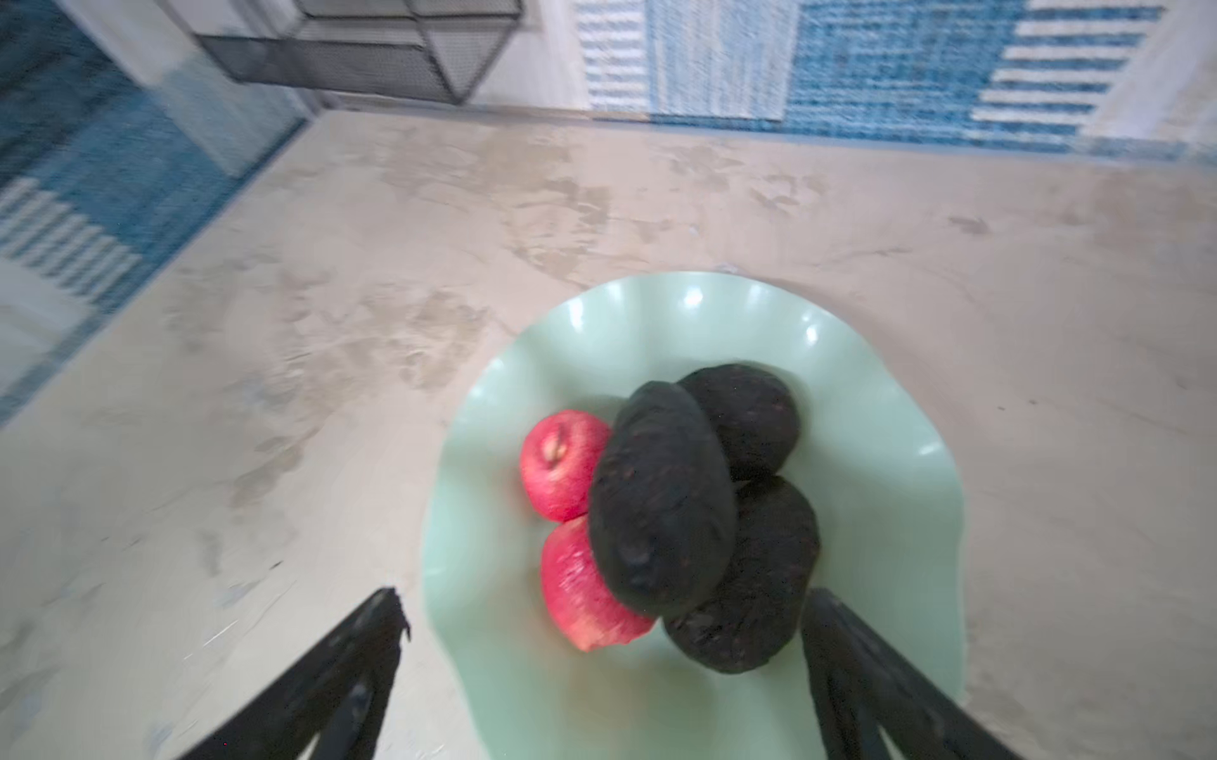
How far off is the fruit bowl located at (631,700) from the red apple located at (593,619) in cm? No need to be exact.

3

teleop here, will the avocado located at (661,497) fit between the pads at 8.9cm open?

yes

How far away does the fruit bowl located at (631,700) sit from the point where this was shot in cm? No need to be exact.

18

